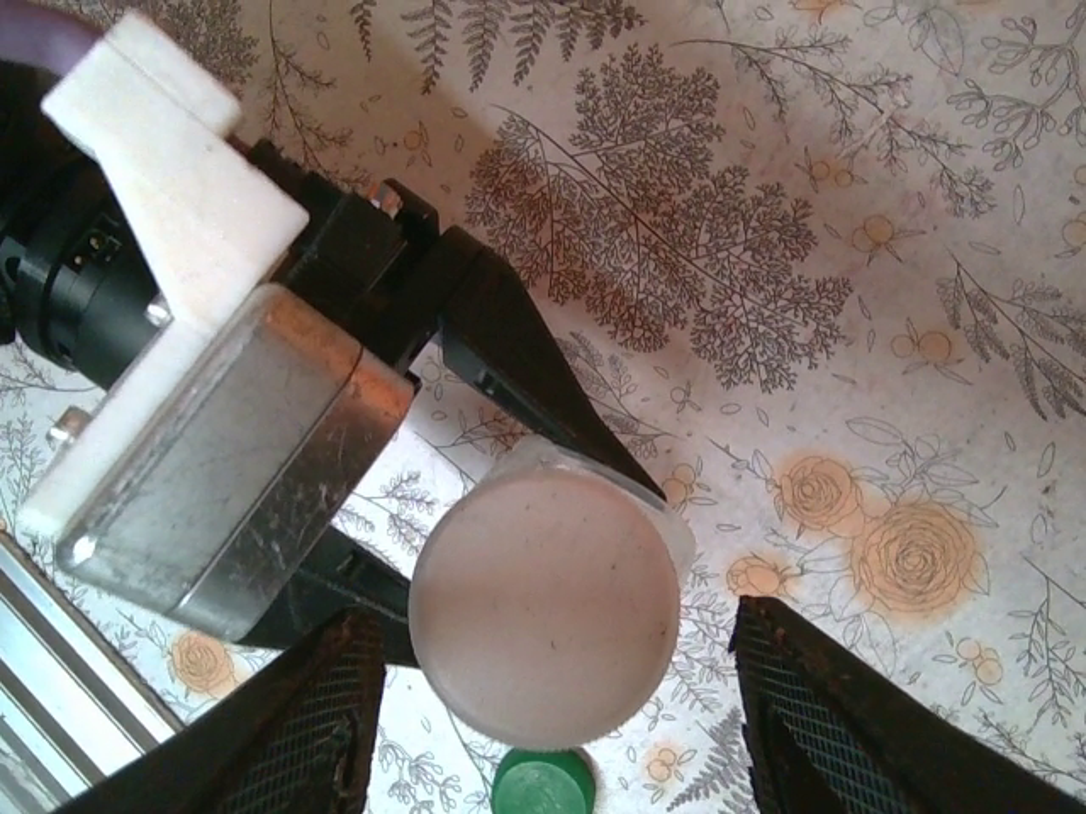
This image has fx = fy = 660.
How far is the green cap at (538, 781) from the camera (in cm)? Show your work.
Actual span ≈ 3.9 cm
Endpoints: (494, 781), (594, 781)
Apparent span = 594 − 494 = 100 px
Depth = focal length × actual span / apparent span = 660 × 3.9 / 100 = 25.7 cm
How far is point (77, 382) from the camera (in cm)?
29.1
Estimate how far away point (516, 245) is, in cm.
26.0
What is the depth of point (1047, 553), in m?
0.23
